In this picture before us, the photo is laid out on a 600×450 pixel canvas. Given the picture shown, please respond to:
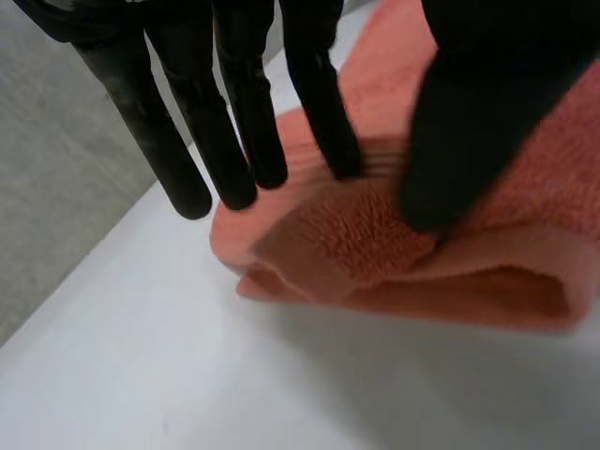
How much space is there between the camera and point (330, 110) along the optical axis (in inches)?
5.69

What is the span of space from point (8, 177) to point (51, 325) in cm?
25.6

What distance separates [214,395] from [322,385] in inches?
2.47

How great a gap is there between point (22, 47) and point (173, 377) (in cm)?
59.7

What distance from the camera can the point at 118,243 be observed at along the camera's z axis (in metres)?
0.52

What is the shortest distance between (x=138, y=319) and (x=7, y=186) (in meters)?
0.42

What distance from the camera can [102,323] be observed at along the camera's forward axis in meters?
0.34

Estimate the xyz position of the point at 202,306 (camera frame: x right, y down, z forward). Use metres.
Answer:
(-0.066, 0.052, 0.247)

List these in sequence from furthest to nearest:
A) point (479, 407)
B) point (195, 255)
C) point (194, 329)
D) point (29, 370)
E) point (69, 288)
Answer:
point (69, 288) > point (29, 370) > point (195, 255) > point (194, 329) > point (479, 407)

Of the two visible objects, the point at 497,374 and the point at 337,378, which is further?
the point at 337,378

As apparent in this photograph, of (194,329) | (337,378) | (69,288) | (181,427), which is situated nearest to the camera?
(337,378)

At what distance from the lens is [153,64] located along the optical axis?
25.62 inches

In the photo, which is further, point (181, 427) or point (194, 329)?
point (194, 329)

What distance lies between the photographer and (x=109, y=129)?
0.62 m

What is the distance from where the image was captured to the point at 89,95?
1.974 ft

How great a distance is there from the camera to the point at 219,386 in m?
0.18

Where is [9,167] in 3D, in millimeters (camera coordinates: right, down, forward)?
(-437, -91, 547)

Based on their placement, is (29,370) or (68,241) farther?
(68,241)

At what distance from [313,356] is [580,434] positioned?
0.312ft

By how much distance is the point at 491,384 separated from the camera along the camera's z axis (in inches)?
4.86

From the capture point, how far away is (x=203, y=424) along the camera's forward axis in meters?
0.17

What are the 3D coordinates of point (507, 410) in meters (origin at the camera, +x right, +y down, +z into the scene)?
(0.066, 0.059, 0.117)
